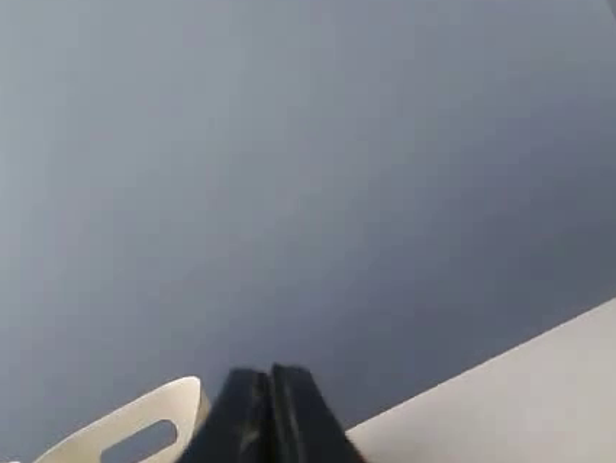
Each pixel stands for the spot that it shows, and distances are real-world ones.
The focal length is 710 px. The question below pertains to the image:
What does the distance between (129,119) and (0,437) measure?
48.4 centimetres

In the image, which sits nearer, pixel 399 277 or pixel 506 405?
pixel 506 405

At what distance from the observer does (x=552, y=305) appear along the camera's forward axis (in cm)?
100.8

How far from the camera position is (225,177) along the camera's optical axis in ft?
3.099

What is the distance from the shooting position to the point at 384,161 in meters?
0.955

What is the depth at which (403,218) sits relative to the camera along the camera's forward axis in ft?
3.183

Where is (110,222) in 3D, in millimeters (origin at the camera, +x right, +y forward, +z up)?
(-264, 945, 12)

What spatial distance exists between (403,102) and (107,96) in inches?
15.17

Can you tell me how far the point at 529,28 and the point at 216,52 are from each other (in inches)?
15.92

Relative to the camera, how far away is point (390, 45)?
0.930 meters

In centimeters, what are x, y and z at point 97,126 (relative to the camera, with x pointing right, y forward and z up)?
(-27.4, 92.2, 13.6)

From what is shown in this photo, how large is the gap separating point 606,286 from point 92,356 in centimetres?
71.4

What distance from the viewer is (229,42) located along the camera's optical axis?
36.02 inches

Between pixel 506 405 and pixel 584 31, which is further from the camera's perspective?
pixel 584 31

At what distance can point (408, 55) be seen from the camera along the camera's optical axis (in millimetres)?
934

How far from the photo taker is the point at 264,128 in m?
0.937

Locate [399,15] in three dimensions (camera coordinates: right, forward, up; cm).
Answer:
(11.6, 92.4, 27.7)

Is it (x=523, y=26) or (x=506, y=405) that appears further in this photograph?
(x=523, y=26)

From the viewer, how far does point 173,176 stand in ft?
3.082

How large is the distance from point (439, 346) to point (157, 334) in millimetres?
392

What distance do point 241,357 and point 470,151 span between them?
1.372 ft
